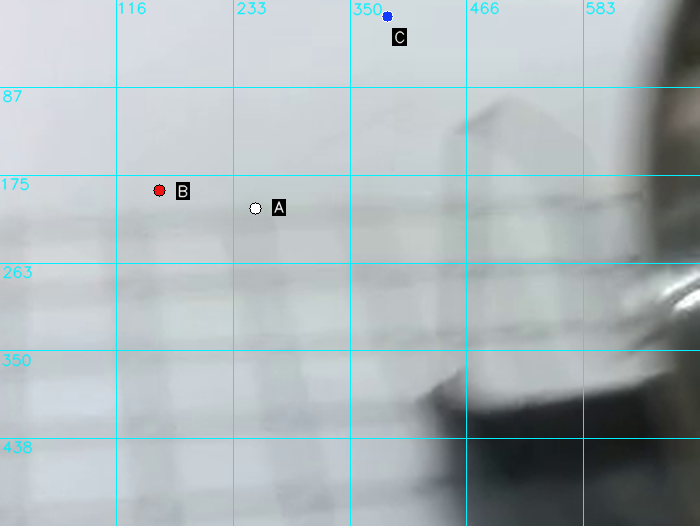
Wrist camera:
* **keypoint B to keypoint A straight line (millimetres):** 37
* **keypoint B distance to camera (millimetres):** 611
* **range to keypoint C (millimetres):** 579
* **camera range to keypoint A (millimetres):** 611
